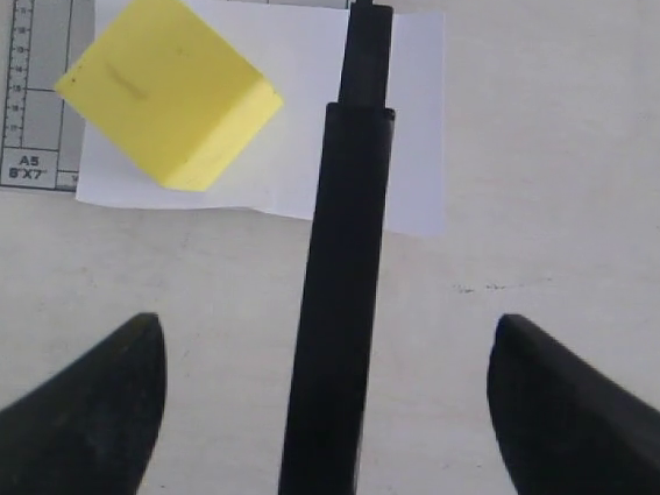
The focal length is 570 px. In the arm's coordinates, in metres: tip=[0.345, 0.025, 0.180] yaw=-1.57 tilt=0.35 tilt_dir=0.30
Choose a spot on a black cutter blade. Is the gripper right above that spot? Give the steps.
Black cutter blade: pixel (347, 296)
Where the gripper would land: (336, 334)
Error right in the picture ≈ 0.003 m
Error up in the picture ≈ 0.008 m
Picture right, in the arm's axes = (cos(yaw), sin(yaw)) = (cos(-1.57), sin(-1.57)) = (0.001, -1.000)
Picture up, in the arm's axes = (-sin(yaw), cos(yaw)) = (1.000, 0.001)
Move = error right × picture right + error up × picture up = 0.003 × (0.001, -1.000) + 0.008 × (1.000, 0.001) = (0.008, -0.003) m
Target = tip + move = (0.345, 0.025) + (0.008, -0.003) = (0.353, 0.022) m
Distance to move = √(0.008² + (-0.003)²) = 0.009 m
Lined up (within 0.02 m)? 0.009 < 0.02, so yes
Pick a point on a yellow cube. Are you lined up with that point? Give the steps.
Yellow cube: pixel (167, 85)
Where the gripper would land: (336, 334)
Error right in the picture ≈ -0.074 m
Error up in the picture ≈ 0.075 m
Picture right, in the arm's axes = (cos(yaw), sin(yaw)) = (cos(-1.57), sin(-1.57)) = (0.001, -1.000)
Picture up, in the arm's axes = (-sin(yaw), cos(yaw)) = (1.000, 0.001)
Move = error right × picture right + error up × picture up = -0.074 × (0.001, -1.000) + 0.075 × (1.000, 0.001) = (0.075, 0.074) m
Target = tip + move = (0.345, 0.025) + (0.075, 0.074) = (0.420, 0.099) m
Distance to move = √(0.075² + 0.074²) = 0.105 m
Lined up (within 0.02 m)? 0.105 ≥ 0.02, so no
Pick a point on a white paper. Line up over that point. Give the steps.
White paper: pixel (417, 120)
Where the gripper would land: (336, 334)
Error right in the picture ≈ 0.028 m
Error up in the picture ≈ 0.069 m
Picture right, in the arm's axes = (cos(yaw), sin(yaw)) = (cos(-1.57), sin(-1.57)) = (0.001, -1.000)
Picture up, in the arm's axes = (-sin(yaw), cos(yaw)) = (1.000, 0.001)
Move = error right × picture right + error up × picture up = 0.028 × (0.001, -1.000) + 0.069 × (1.000, 0.001) = (0.069, -0.028) m
Target = tip + move = (0.345, 0.025) + (0.069, -0.028) = (0.414, -0.003) m
Distance to move = √(0.069² + (-0.028)²) = 0.074 m
Lined up before the move (within 0.02 m)? 0.074 ≥ 0.02, so no
